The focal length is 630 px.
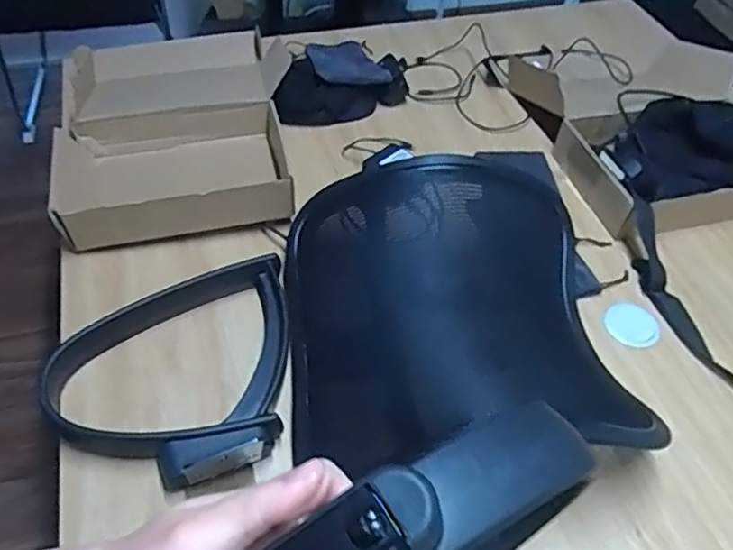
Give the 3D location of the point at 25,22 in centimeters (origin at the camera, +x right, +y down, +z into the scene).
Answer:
(-111.0, -82.4, 202.1)

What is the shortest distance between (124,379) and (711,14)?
7.224ft

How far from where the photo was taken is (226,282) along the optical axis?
80.8cm

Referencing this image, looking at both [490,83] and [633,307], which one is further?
[490,83]

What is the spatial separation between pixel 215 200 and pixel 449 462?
24.77 inches

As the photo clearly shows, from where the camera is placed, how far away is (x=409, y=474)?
26.0cm

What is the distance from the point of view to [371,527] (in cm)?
24.8

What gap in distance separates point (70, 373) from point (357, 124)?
0.629 metres

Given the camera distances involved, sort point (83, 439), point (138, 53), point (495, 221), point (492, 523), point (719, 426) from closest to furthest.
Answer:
point (492, 523) < point (83, 439) < point (719, 426) < point (495, 221) < point (138, 53)

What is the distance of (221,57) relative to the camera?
1.173m

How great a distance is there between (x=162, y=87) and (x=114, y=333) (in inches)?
21.07

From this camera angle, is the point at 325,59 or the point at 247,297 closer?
the point at 247,297

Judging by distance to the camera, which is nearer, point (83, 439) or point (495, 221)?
point (83, 439)

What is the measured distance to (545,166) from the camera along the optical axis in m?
1.050

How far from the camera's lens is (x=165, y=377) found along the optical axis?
745mm

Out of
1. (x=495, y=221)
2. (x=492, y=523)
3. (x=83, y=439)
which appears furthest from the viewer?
(x=495, y=221)

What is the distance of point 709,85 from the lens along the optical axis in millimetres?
1149

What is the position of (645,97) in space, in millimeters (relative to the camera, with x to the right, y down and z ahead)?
(452, -287, 1042)

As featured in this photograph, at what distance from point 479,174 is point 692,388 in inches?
14.37

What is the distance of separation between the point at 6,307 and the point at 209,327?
129.0 cm

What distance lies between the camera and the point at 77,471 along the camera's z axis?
66.2cm

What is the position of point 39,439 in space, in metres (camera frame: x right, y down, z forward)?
(-0.797, 0.401, 1.512)

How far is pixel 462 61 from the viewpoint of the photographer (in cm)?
127.2
